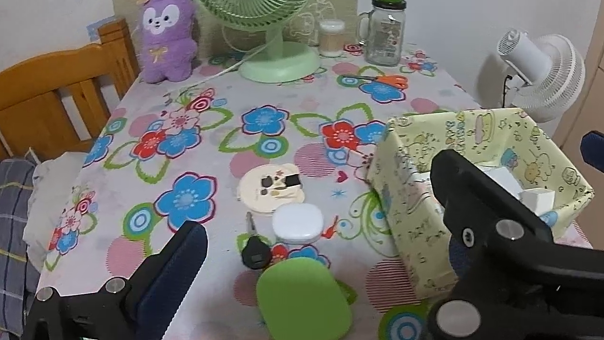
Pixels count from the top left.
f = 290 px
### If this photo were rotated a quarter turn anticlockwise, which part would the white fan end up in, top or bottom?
top

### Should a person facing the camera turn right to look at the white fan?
no

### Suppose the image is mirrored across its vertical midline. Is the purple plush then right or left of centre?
right

